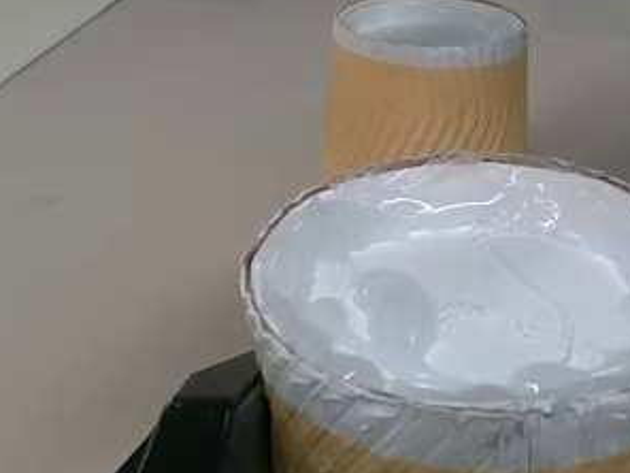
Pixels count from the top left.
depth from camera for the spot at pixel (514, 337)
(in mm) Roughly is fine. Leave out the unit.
77

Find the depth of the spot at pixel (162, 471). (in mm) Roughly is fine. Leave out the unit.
72

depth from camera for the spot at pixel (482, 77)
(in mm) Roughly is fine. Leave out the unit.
217

